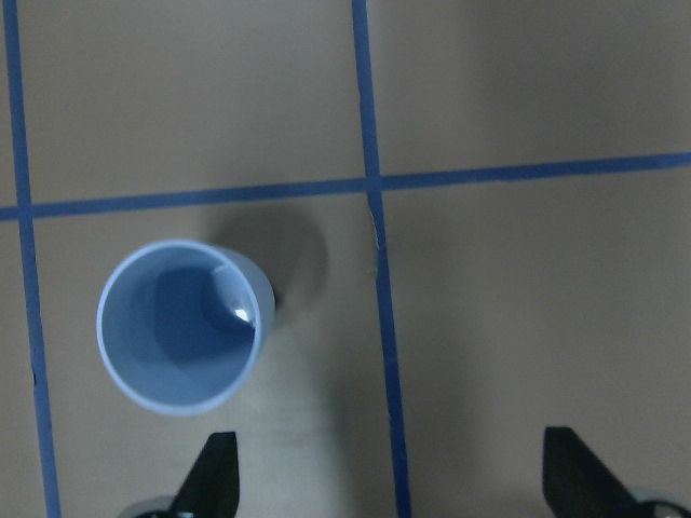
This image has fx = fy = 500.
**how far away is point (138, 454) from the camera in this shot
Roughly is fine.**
34 cm from the camera.

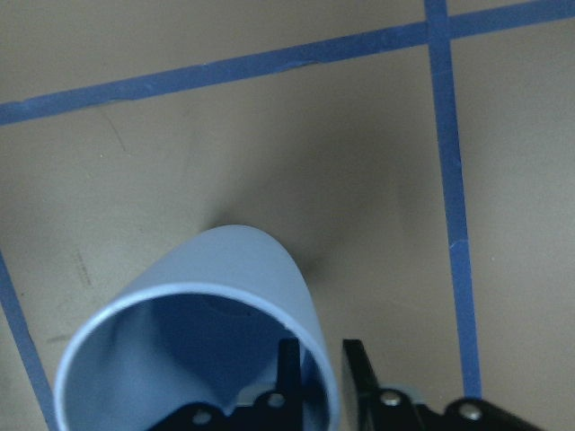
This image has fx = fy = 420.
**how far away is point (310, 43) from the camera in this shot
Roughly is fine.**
19 cm from the camera.

